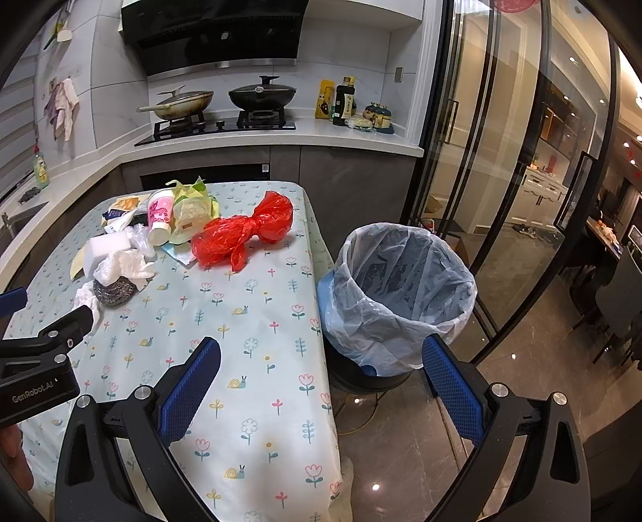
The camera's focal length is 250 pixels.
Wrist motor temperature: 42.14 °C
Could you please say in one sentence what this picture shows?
Two black gripper arms with blue pads reach into a kitchen where a cloth-covered table holds assorted rubbish and plastic bags, with a lined bin beside it and pans on the hob behind.
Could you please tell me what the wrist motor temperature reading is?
It is 42.14 °C.
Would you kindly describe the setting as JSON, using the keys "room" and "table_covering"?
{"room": "kitchen", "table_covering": "pale cloth with a flower and snail print"}
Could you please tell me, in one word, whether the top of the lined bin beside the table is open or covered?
Open
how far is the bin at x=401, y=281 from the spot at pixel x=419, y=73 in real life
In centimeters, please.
95.3
